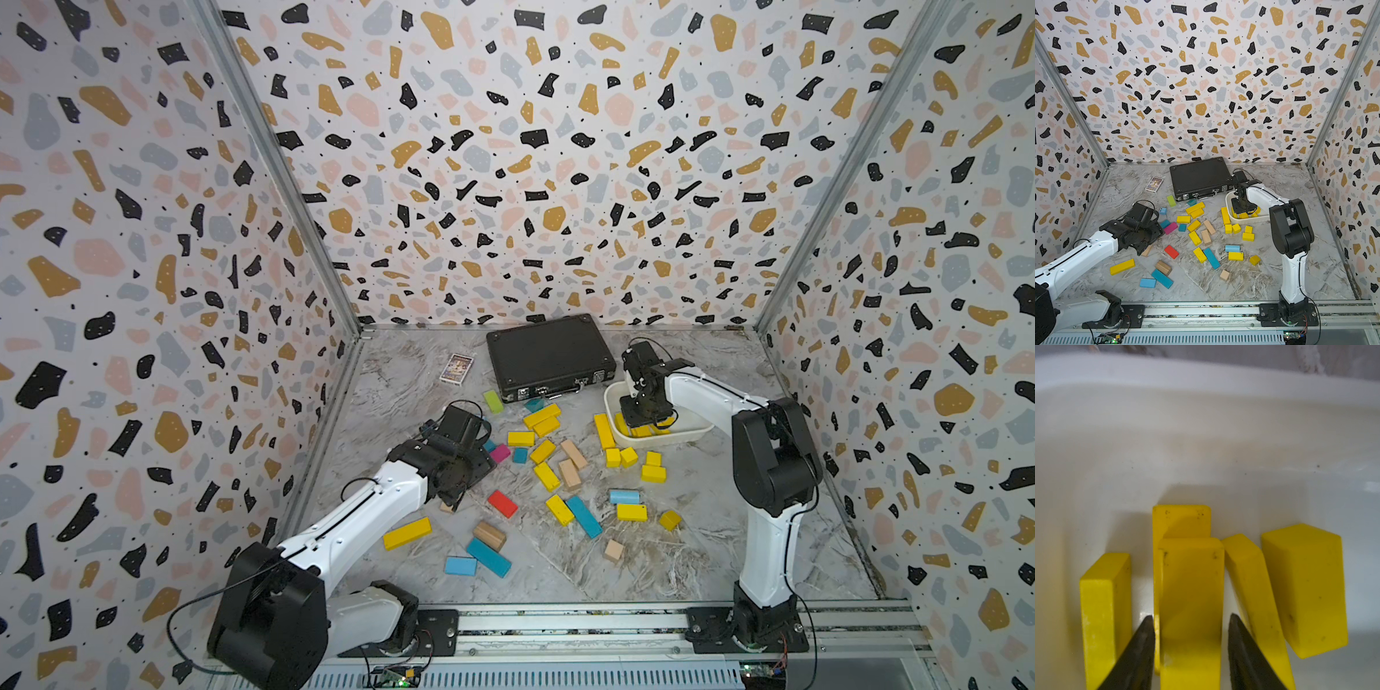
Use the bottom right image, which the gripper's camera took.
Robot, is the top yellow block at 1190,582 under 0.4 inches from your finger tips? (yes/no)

no

